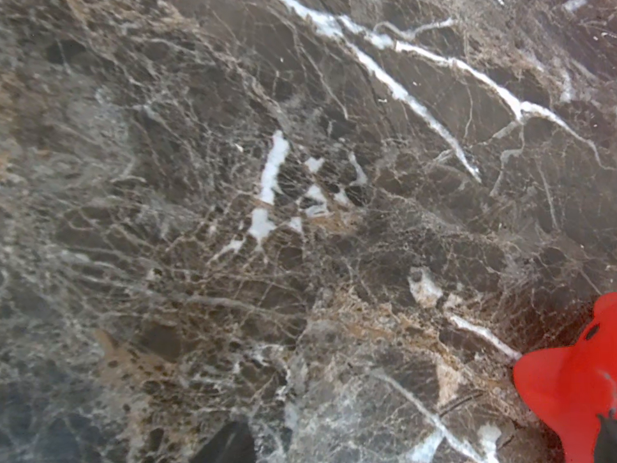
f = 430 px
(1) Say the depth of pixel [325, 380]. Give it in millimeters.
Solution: 158
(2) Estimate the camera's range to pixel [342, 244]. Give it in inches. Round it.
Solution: 7
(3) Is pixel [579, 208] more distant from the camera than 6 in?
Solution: Yes
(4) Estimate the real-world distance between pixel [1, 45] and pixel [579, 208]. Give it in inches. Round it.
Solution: 9
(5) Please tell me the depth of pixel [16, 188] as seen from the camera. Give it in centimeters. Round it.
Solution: 15
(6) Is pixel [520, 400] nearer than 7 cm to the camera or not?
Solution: No
